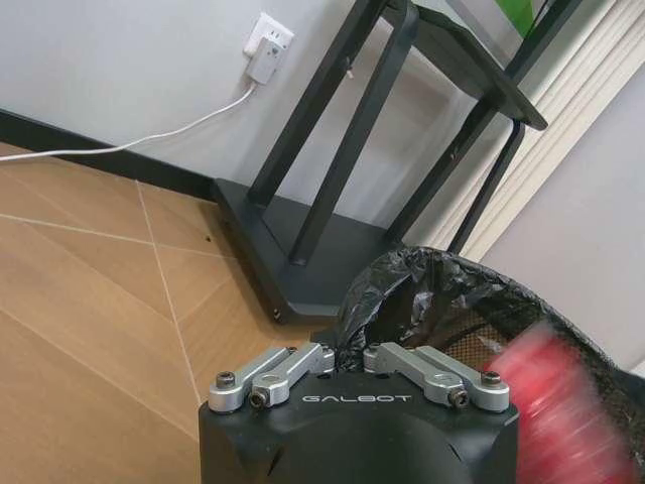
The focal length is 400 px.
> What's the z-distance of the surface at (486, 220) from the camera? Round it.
About 55 in
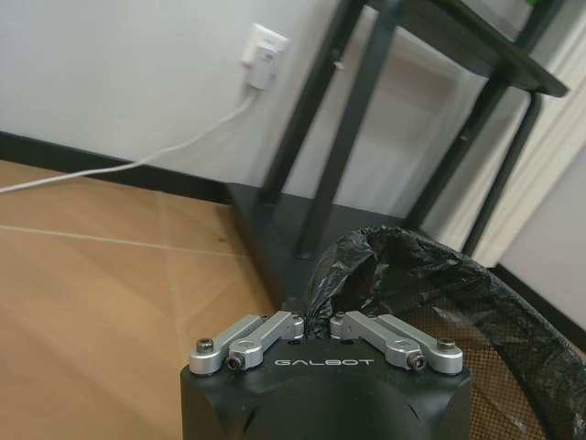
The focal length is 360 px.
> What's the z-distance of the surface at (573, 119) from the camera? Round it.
About 43 in
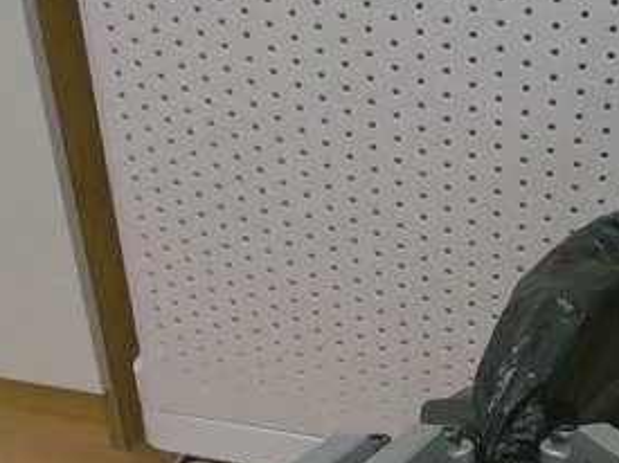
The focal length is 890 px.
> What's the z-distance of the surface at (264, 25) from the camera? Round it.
About 24 in
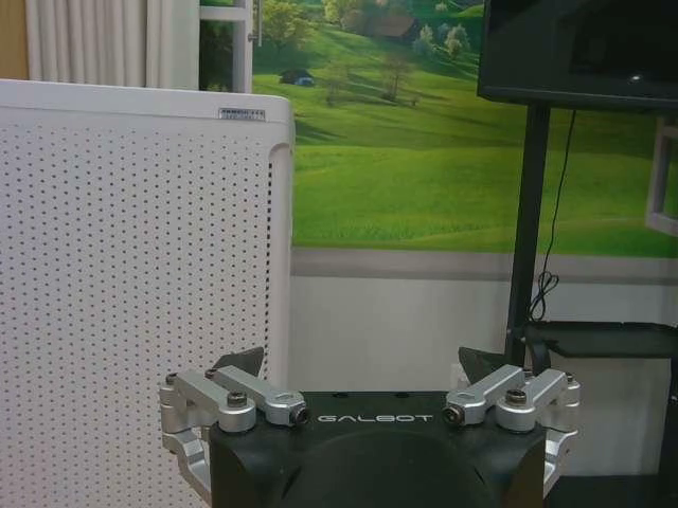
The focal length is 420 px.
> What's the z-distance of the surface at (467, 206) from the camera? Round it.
About 48 in
